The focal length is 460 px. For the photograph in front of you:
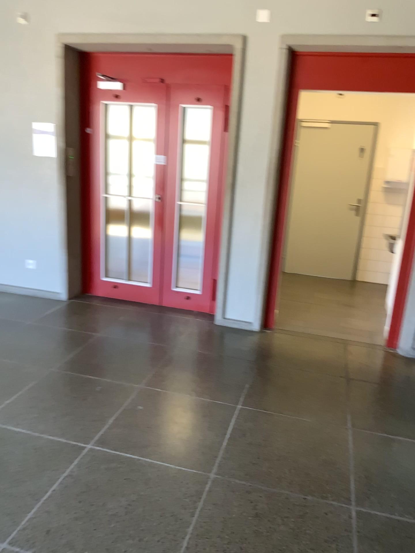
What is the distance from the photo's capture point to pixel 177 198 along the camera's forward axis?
4.44m

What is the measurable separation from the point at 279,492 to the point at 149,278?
2890 millimetres

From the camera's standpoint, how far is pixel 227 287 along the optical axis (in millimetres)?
4254

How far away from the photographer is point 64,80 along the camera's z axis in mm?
4238

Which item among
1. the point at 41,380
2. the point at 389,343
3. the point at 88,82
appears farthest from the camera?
the point at 88,82

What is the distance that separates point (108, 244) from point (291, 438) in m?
2.91

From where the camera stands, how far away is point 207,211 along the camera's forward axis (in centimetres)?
439

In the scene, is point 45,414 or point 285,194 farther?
point 285,194

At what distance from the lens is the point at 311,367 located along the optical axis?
140 inches

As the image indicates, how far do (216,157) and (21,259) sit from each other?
2.25 meters

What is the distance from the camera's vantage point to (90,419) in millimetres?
2684

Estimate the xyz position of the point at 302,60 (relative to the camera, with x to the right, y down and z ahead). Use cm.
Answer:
(77, -168, 371)

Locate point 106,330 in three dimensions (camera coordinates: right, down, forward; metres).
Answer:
(-0.87, 0.52, 3.99)

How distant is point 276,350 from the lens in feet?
12.6

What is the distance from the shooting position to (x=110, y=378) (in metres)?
3.18

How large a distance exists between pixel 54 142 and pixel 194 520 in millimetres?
3606

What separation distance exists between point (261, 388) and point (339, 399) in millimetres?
518

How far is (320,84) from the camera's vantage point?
3730 millimetres

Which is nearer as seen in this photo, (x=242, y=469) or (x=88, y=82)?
(x=242, y=469)

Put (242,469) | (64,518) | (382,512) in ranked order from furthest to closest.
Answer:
1. (242,469)
2. (382,512)
3. (64,518)

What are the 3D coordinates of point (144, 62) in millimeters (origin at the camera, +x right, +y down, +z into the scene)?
(-566, -1903, 4238)

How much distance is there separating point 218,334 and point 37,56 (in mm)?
3041

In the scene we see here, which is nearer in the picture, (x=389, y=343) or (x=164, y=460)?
(x=164, y=460)
